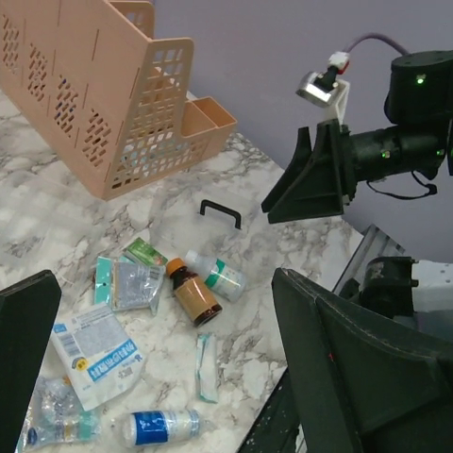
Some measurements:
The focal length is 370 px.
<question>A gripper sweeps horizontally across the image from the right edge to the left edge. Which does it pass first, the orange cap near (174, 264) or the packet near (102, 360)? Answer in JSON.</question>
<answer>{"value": "the orange cap"}</answer>
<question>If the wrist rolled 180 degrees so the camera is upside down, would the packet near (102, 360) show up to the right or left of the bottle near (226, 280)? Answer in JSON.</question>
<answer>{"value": "right"}</answer>
